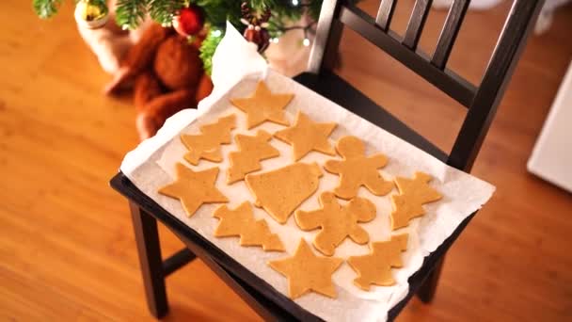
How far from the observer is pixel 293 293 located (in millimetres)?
822

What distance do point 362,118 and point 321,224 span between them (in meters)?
0.22

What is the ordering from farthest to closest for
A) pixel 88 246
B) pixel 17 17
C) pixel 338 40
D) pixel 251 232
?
pixel 17 17
pixel 88 246
pixel 338 40
pixel 251 232

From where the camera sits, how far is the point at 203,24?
123 centimetres

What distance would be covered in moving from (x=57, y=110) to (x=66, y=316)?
517 millimetres

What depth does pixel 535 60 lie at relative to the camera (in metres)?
1.73

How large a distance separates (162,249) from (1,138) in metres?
0.47

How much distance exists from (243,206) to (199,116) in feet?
0.55

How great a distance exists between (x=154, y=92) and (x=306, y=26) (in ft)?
1.26

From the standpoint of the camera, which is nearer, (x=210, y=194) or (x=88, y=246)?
(x=210, y=194)

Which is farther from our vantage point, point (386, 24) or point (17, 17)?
point (17, 17)

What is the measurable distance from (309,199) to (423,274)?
0.19m

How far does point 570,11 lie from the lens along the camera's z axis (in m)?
1.84

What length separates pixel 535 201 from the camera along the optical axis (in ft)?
4.83

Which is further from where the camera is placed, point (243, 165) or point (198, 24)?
point (198, 24)

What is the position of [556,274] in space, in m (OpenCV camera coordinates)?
(0.56, 0.24, 1.37)

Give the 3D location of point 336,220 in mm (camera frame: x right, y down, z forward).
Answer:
(69, 81, 894)

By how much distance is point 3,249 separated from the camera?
4.30 feet

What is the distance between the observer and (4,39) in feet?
5.45

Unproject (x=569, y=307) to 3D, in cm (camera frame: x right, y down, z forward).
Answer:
(57, 30, 132)

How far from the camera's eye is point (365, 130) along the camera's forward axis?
100 centimetres

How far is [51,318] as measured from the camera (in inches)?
48.7

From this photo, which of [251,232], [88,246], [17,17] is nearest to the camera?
[251,232]
